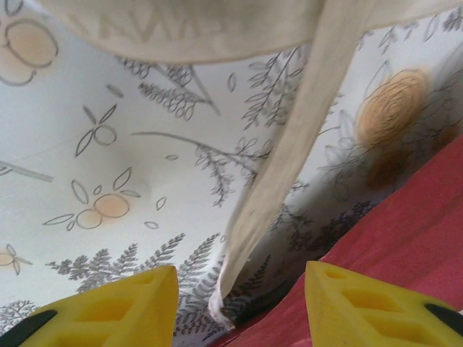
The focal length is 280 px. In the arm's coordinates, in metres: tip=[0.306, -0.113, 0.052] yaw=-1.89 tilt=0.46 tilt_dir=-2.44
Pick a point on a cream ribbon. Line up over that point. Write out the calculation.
Cream ribbon: at (289, 160)
Where the gripper would land: (202, 201)
Error right in the picture ≈ 0.042 m
Error up in the picture ≈ 0.011 m
Picture right, in the arm's axes = (cos(yaw), sin(yaw)) = (cos(-1.89), sin(-1.89)) = (-0.314, -0.949)
Picture up, in the arm's axes = (-sin(yaw), cos(yaw)) = (0.949, -0.314)
Move = error right * picture right + error up * picture up = 0.042 * (-0.314, -0.949) + 0.011 * (0.949, -0.314) = (-0.003, -0.043) m
Goal = tip + move = (0.306, -0.113) + (-0.003, -0.043) = (0.303, -0.156) m
Length of the move = sqrt((-0.003)^2 + (-0.043)^2) = 0.043 m
Lined up already (within 0.02 m)? 0.043 >= 0.02, so no
